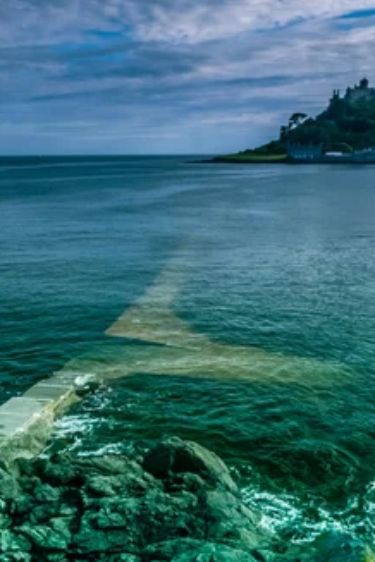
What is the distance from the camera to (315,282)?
198ft

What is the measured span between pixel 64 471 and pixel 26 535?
3653 mm

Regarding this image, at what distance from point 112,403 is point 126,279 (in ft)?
99.8

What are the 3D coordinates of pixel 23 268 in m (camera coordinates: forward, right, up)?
(64.65, -17.36, 1.16)

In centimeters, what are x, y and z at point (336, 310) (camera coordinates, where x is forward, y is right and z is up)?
(4949, 1182, -246)

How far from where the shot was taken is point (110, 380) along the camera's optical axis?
34123mm

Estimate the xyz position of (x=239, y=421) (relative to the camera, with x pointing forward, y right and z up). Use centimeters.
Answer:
(2882, 251, -676)

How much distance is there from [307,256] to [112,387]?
1796 inches

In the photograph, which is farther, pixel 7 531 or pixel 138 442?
pixel 138 442

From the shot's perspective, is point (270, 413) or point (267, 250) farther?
point (267, 250)

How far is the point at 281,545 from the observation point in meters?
16.6

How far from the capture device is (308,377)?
115 feet

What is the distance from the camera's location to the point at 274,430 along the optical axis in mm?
27920

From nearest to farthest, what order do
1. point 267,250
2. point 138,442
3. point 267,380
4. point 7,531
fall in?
1. point 7,531
2. point 138,442
3. point 267,380
4. point 267,250

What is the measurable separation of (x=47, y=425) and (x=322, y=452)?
12.5 metres

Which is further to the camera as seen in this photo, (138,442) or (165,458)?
(138,442)

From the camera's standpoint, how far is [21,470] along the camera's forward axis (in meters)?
21.2

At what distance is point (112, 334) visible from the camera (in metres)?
42.7

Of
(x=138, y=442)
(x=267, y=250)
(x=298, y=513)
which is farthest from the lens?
(x=267, y=250)

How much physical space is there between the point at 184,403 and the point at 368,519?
11.9 m

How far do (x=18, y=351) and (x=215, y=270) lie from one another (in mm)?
30232

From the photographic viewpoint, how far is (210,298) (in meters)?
53.2

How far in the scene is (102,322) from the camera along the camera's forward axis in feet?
150
